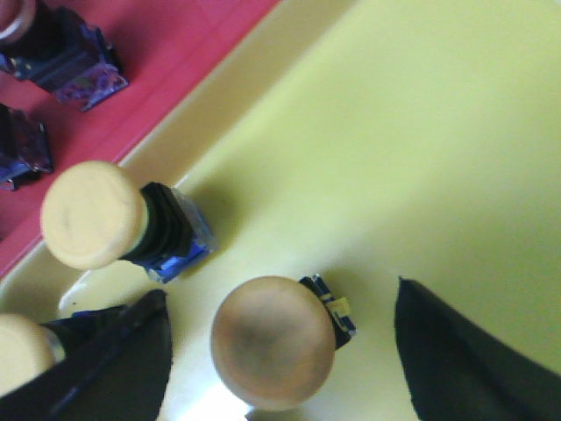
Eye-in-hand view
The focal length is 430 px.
Edge to edge, the round yellow dome-capped button at pixel x=94, y=214 spans 37 millimeters.
For the red tray at pixel x=170, y=44 versus the yellow tray at pixel x=372, y=142, closer to the camera is the yellow tray.
